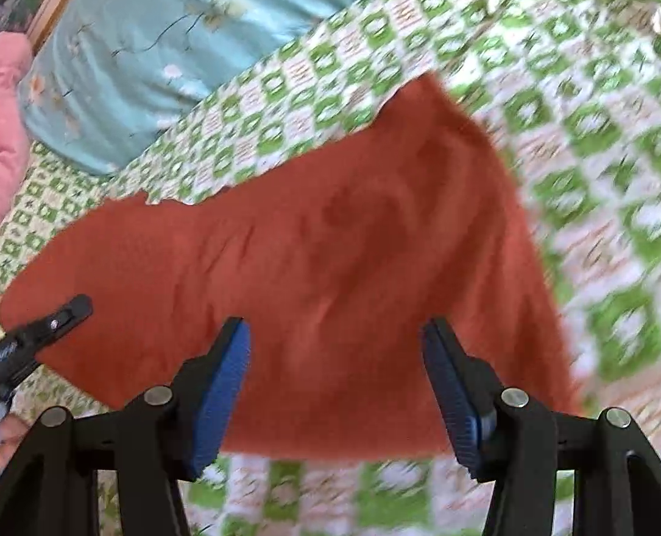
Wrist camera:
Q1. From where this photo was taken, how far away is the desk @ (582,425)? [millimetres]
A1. I can't tell, because I don't see any desk.

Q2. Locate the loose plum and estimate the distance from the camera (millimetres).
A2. I don't see any loose plum in this image.

Q3. Which is nearer in depth, the point at (639,299) or the red cloth @ (339,241)?
A3. The point at (639,299) is the nearer one.

Q4. What depth would a depth sensor at the camera report for the point at (384,476)? [millimetres]
A4. Roughly 168 mm from the viewpoint.

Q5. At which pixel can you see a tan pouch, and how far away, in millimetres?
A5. I can't see the tan pouch here.

